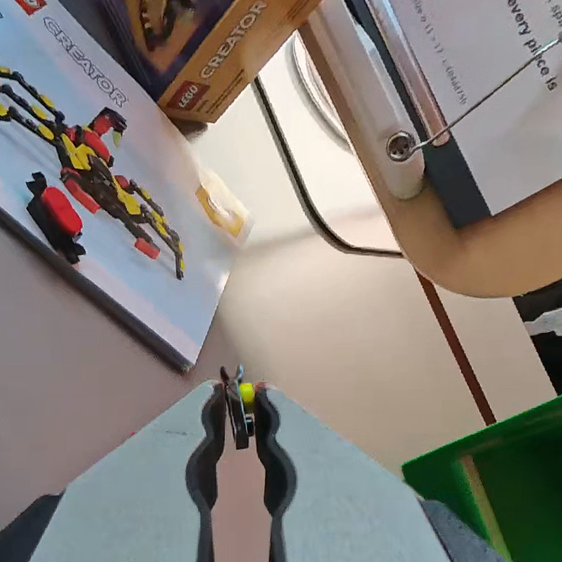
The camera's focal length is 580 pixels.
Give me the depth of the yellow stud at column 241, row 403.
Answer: approximately 13.8 cm
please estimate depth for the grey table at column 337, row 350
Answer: approximately 29.4 cm
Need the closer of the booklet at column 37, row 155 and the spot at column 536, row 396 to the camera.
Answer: the booklet at column 37, row 155
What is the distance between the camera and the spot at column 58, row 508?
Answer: approximately 8.4 cm
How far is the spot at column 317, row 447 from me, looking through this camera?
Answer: approximately 10.5 cm
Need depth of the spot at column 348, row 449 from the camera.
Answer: approximately 10.5 cm
